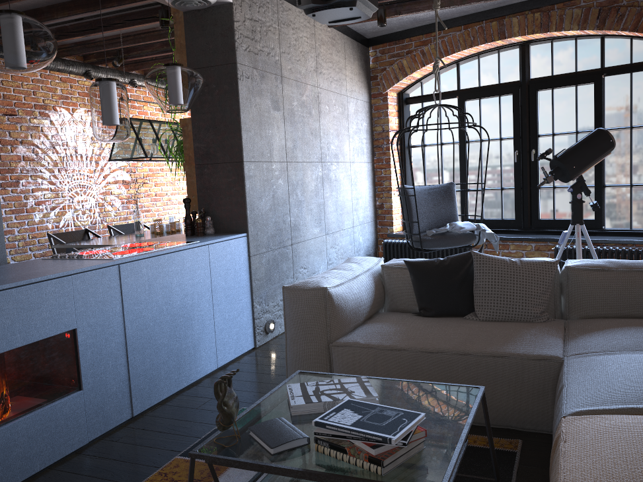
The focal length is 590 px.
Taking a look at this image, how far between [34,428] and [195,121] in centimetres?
239

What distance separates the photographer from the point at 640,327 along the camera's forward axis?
2758 millimetres

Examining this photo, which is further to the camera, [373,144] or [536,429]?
[373,144]

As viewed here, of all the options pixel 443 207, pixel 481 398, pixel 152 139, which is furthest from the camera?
pixel 152 139

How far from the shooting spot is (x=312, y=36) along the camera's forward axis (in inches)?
204

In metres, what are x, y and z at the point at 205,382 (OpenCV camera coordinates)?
(-0.71, 0.86, 3.57)

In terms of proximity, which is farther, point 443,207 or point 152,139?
point 152,139

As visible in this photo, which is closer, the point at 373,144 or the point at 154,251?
the point at 154,251

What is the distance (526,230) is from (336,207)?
196cm

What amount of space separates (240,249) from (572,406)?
2536 mm

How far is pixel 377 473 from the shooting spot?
1.56m

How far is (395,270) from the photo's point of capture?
358 cm

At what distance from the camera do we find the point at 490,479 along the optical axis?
2.21m

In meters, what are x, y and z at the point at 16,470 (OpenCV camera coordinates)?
(-1.25, 0.95, 2.42)

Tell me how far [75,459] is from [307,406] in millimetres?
1317

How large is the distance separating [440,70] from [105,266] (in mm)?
4631

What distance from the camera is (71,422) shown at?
2.68 meters

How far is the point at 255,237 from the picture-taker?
166 inches

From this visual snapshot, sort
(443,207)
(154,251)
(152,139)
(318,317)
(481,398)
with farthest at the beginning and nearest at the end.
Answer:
(152,139), (443,207), (154,251), (318,317), (481,398)

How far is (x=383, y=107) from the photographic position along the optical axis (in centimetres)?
661

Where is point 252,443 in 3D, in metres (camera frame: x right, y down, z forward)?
(-0.21, 0.62, 1.79)

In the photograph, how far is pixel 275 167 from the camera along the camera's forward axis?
4.51m

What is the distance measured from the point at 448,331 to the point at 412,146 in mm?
4112
